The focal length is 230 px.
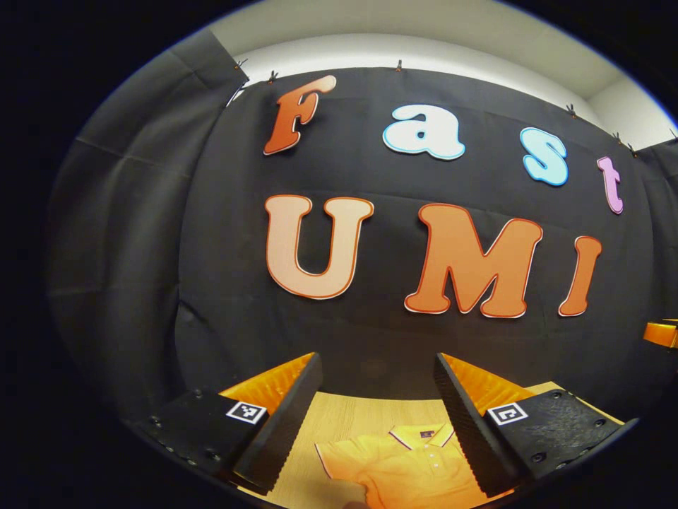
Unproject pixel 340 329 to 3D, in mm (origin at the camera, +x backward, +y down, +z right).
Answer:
(-627, 246, -3)

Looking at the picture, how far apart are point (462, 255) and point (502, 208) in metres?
0.19

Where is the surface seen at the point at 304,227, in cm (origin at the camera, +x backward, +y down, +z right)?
(-64.6, -8.9, -10.1)

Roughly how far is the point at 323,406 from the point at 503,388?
2.345ft

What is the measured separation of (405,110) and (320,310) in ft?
2.47

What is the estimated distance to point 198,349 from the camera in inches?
24.12

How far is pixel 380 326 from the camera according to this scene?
23.39 inches

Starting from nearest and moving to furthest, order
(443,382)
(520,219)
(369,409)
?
(443,382), (520,219), (369,409)

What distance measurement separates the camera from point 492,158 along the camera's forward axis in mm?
467

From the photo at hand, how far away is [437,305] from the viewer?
53.2 cm

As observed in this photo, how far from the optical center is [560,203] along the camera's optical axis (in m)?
0.39

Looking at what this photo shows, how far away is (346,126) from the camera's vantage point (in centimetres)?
60.3

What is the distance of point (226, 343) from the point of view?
0.65 meters

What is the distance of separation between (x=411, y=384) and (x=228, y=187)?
0.94 metres

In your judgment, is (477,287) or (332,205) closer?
(477,287)

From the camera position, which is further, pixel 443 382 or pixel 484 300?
pixel 484 300

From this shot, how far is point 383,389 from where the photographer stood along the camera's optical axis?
24.02 inches

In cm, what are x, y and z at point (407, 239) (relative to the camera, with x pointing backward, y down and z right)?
(-55.7, -4.5, 17.5)

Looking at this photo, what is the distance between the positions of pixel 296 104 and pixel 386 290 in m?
0.78

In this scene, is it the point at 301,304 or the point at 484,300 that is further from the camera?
the point at 301,304

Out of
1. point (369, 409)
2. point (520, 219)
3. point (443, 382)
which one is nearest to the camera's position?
point (443, 382)

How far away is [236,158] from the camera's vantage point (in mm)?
674

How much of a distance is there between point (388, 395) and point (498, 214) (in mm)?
722
